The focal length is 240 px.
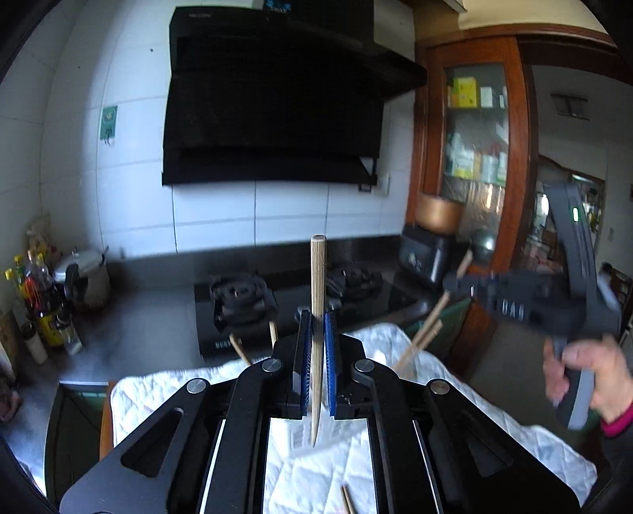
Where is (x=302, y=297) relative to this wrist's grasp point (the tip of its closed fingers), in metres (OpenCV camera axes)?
(-0.060, 0.110, 0.716)

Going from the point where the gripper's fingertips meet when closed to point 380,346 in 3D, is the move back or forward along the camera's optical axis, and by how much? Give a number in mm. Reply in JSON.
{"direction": "forward", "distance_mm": 450}

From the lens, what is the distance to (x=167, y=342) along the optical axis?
53.7cm

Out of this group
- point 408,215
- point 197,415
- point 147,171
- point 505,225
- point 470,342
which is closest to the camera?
point 197,415

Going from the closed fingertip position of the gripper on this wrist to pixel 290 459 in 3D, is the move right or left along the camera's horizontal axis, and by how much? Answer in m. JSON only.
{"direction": "left", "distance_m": 0.045}

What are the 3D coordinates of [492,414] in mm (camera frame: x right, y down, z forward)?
(366, 336, 333)

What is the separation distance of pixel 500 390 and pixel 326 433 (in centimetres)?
184.6

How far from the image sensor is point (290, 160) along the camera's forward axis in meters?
0.877

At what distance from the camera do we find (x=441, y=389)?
0.061m

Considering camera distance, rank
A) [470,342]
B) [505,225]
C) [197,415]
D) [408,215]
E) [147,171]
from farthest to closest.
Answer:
[408,215] → [470,342] → [505,225] → [147,171] → [197,415]

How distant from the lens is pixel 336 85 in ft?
2.620

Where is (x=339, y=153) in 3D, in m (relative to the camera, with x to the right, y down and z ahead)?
(0.084, -0.421, 0.942)

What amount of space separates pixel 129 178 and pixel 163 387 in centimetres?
72.7

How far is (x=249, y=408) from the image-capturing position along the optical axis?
0.055 meters

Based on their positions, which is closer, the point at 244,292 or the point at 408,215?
the point at 244,292

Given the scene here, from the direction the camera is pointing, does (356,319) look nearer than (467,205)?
Yes

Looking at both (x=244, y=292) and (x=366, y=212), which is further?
(x=366, y=212)

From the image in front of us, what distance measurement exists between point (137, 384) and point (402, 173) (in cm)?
141.1

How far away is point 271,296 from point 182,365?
0.349 m

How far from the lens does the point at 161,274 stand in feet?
2.636

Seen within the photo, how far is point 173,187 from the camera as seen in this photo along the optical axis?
0.759m

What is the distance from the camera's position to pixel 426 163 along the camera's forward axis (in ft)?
3.842

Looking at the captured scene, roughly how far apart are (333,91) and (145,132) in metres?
0.734

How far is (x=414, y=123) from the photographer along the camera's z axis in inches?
45.39

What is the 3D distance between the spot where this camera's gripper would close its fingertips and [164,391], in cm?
46.2

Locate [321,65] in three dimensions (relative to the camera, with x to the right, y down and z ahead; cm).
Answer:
(0.8, -70.4, 69.9)

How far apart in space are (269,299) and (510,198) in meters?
1.044
